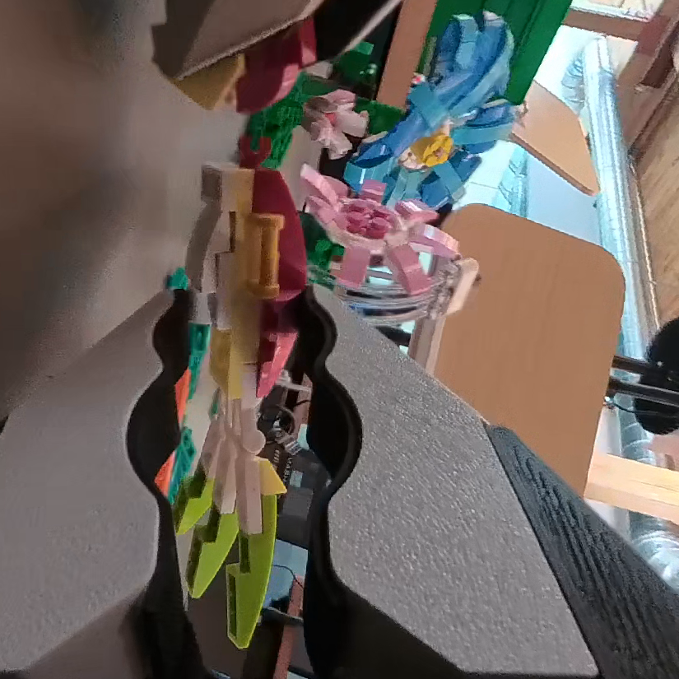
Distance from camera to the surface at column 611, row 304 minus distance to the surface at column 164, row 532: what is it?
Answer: By about 72.1 centimeters.
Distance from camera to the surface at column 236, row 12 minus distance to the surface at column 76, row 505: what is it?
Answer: By about 2.3 centimeters.
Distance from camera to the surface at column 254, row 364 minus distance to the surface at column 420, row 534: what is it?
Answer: By about 5.8 centimeters.
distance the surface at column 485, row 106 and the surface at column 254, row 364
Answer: 24.8 centimeters
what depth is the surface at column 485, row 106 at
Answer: Roughly 33.9 centimeters.
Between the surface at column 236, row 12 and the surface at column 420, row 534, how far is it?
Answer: About 8.0 centimeters, straight-line.
